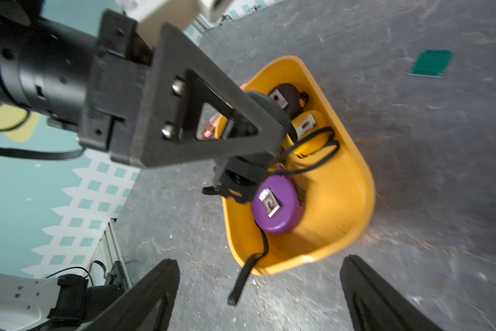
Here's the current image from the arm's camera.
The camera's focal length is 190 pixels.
Going 10 cm along the direction the fingers point: short of the green chip @ (x=432, y=61) still?
(1) Yes
(2) No
Answer:
(1)
How far must the arm move sideways so the gripper is aligned with the green chip @ (x=432, y=61)?
(1) 19.0 cm to the left
(2) 19.0 cm to the right
Answer:
(2)
which way in the cam pic up or down so the jaws face the green chip @ (x=432, y=61)
(1) up
(2) down
Answer:
(1)
